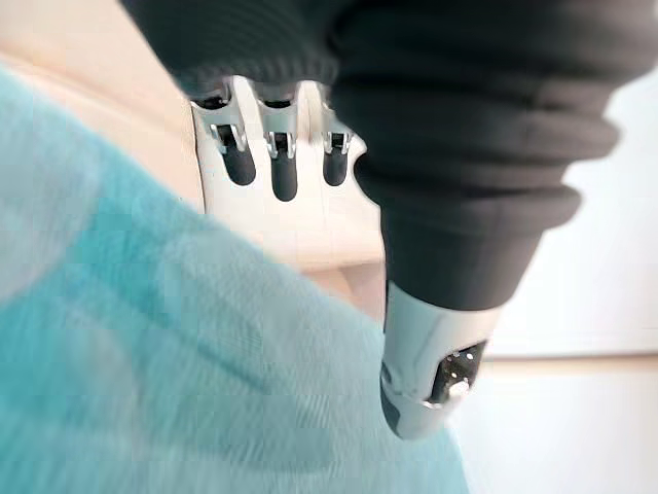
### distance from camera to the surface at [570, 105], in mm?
48 mm.

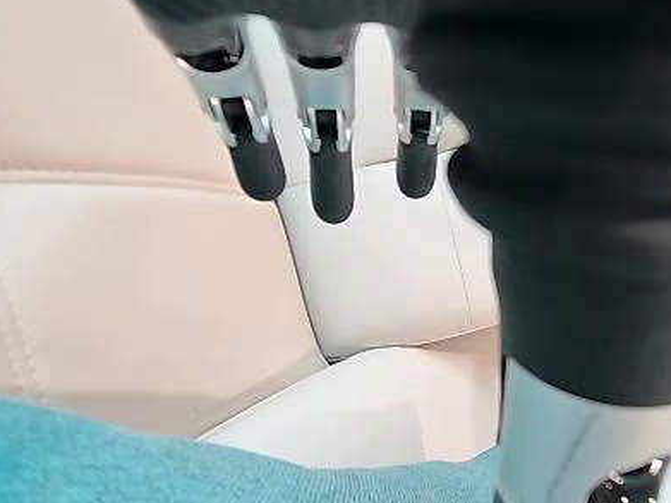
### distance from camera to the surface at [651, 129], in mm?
46 mm.

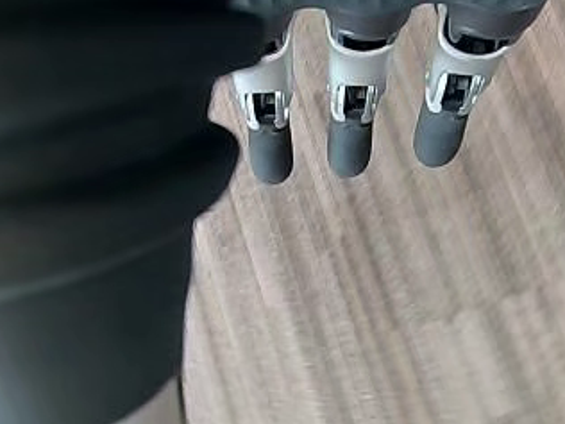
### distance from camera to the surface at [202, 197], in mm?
69 mm.

